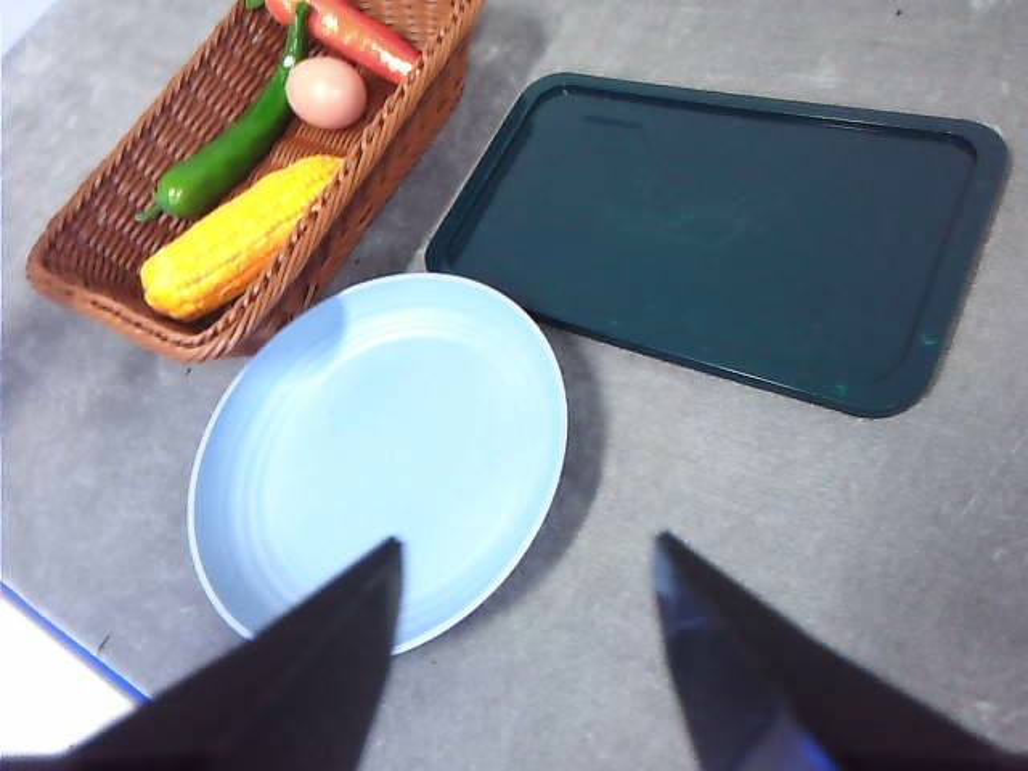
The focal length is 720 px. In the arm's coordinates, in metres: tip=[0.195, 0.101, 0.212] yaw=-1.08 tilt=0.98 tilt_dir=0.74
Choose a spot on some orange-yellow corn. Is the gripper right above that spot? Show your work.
Orange-yellow corn: pixel (209, 265)
Where the gripper would land: (695, 715)
Error right in the picture ≈ -0.227 m
Error up in the picture ≈ 0.228 m
Picture right, in the arm's axes = (cos(yaw), sin(yaw)) = (cos(-1.08), sin(-1.08)) = (0.471, -0.882)
Picture up, in the arm's axes = (-sin(yaw), cos(yaw)) = (0.882, 0.471)
Move = error right × picture right + error up × picture up = -0.227 × (0.471, -0.882) + 0.228 × (0.882, 0.471) = (0.094, 0.308) m
New position = tip + move = (0.195, 0.101) + (0.094, 0.308) = (0.289, 0.409) m
Distance to move = √(0.094² + 0.308²) = 0.322 m
Lined up (within 0.02 m)? 0.322 ≥ 0.02, so no
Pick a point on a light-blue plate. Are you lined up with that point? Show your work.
Light-blue plate: pixel (402, 413)
Where the gripper would land: (695, 715)
Error right in the picture ≈ -0.132 m
Error up in the picture ≈ 0.149 m
Picture right, in the arm's axes = (cos(yaw), sin(yaw)) = (cos(-1.08), sin(-1.08)) = (0.471, -0.882)
Picture up, in the arm's axes = (-sin(yaw), cos(yaw)) = (0.882, 0.471)
Move = error right × picture right + error up × picture up = -0.132 × (0.471, -0.882) + 0.149 × (0.882, 0.471) = (0.069, 0.187) m
New position = tip + move = (0.195, 0.101) + (0.069, 0.187) = (0.264, 0.288) m
Distance to move = √(0.069² + 0.187²) = 0.199 m
Lined up (within 0.02 m)? 0.199 ≥ 0.02, so no
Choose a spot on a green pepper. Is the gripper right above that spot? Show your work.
Green pepper: pixel (198, 180)
Where the gripper would land: (695, 715)
Error right in the picture ≈ -0.269 m
Error up in the picture ≈ 0.318 m
Picture right, in the arm's axes = (cos(yaw), sin(yaw)) = (cos(-1.08), sin(-1.08)) = (0.471, -0.882)
Picture up, in the arm's axes = (-sin(yaw), cos(yaw)) = (0.882, 0.471)
Move = error right × picture right + error up × picture up = -0.269 × (0.471, -0.882) + 0.318 × (0.882, 0.471) = (0.154, 0.387) m
New position = tip + move = (0.195, 0.101) + (0.154, 0.387) = (0.349, 0.488) m
Distance to move = √(0.154² + 0.387²) = 0.417 m
Lined up (within 0.02 m)? 0.417 ≥ 0.02, so no
